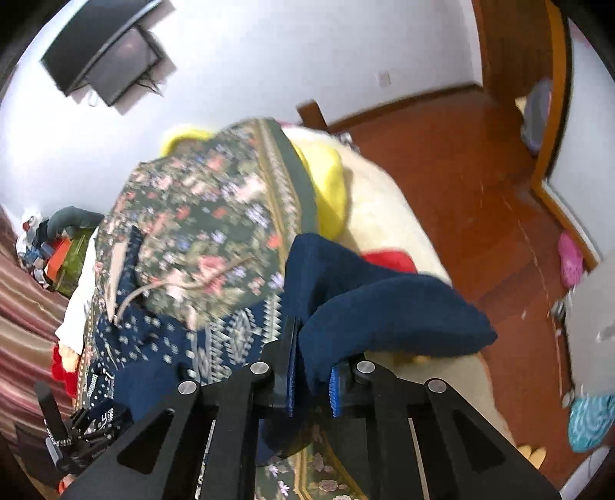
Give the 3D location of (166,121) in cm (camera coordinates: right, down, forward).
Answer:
(-81.0, -77.5, 97.9)

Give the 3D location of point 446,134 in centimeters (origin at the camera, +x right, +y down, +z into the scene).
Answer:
(75.6, -69.4, 102.3)

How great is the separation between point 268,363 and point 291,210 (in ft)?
0.758

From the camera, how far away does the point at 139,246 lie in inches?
14.73

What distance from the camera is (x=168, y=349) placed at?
0.235 metres

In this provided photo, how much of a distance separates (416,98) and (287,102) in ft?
2.878

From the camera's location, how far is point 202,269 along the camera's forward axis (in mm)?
283

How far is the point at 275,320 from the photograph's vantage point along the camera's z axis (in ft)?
0.690

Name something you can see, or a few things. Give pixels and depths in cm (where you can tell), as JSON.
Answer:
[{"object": "wooden floor", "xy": [442, 162], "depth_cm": 94.8}, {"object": "cream blanket", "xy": [384, 208], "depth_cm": 33.8}, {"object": "yellow cushion", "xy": [331, 181], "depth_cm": 31.3}, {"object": "wall screen", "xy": [96, 40]}]

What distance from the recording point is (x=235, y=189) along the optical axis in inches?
13.92

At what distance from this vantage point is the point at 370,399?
6.6 centimetres

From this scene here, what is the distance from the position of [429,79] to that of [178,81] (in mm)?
1560

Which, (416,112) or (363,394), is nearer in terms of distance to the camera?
(363,394)

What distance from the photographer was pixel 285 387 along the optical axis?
0.072 m

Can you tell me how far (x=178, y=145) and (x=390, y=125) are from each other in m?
1.261

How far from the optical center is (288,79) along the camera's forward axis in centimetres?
101.4

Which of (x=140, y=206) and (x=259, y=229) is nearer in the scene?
(x=259, y=229)
